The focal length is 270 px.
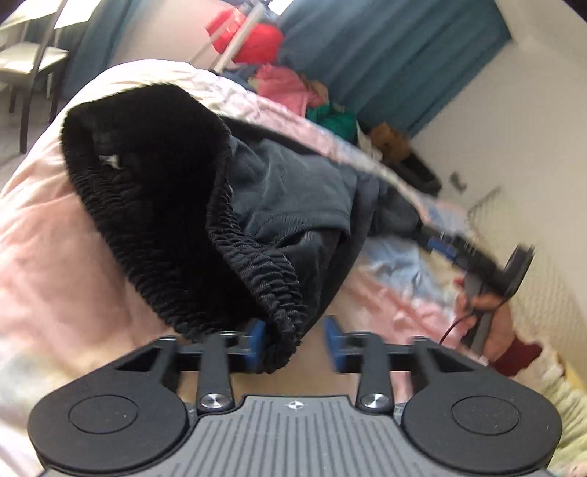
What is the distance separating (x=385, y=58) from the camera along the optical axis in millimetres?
1432

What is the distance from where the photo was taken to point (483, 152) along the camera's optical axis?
156.1cm

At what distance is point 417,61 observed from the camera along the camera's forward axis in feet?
4.74

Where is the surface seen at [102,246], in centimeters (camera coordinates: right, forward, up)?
(-14.1, 16.5, 0.8)

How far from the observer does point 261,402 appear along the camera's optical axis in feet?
0.20

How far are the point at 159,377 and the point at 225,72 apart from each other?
142.0cm

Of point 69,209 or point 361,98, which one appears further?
point 361,98

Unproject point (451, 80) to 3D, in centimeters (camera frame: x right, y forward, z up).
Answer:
(121.8, 155.5, 139.0)

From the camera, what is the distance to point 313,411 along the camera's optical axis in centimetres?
5.9

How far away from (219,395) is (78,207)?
0.660 ft

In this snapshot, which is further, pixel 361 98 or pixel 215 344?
pixel 361 98

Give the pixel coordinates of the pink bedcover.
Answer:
(47, 257)

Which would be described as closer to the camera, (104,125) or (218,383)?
(218,383)

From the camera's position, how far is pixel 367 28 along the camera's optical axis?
4.055ft

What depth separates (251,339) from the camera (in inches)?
4.02

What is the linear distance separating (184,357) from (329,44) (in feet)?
5.97

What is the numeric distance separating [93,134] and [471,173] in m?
2.13

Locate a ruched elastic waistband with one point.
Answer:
(253,272)

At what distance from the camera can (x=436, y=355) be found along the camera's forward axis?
8.5 cm

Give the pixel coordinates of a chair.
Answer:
(32, 62)
